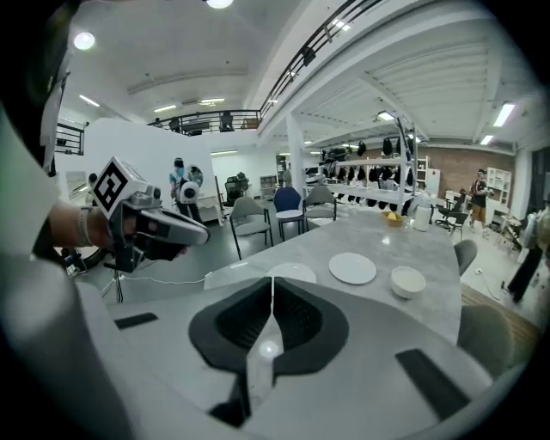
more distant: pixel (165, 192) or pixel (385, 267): Pixel (165, 192)
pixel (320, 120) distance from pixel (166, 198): 4.42 metres
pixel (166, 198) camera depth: 2.34 metres
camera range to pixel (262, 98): 3.62 metres
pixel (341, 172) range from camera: 2.41 metres
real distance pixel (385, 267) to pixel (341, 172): 2.52 metres
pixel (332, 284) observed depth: 0.33 metres
